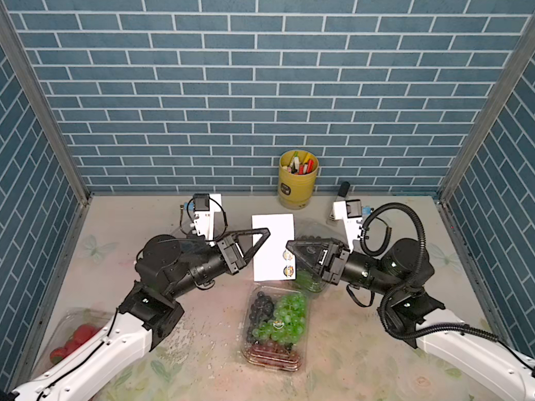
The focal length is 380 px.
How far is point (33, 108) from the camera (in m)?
0.99
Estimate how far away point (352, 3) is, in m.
0.83
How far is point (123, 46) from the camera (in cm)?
90.6
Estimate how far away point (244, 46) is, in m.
0.91
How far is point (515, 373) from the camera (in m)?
0.47
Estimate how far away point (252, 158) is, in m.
1.17
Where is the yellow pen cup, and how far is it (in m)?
(297, 174), 1.094 m
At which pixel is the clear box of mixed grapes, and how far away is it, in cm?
(277, 318), 87.2 cm
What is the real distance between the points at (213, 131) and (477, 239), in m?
0.83
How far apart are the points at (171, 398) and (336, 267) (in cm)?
49.1
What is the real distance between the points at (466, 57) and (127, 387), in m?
1.12
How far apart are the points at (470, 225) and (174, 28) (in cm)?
99.6
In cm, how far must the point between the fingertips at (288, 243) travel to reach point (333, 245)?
8.0
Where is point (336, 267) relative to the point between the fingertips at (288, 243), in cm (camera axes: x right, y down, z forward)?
7.3, 3.8, -5.7
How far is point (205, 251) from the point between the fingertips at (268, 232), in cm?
12.1
